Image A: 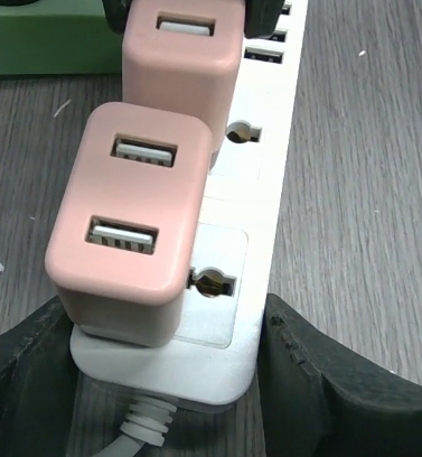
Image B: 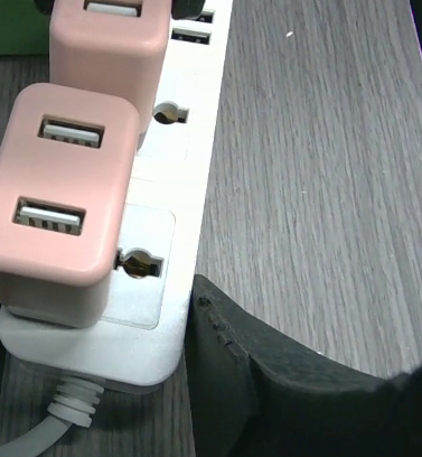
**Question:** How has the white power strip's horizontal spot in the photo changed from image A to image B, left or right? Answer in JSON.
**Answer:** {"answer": "left"}

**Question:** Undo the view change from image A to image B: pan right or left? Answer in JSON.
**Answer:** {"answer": "left"}

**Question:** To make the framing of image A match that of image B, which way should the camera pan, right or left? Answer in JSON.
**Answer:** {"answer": "right"}

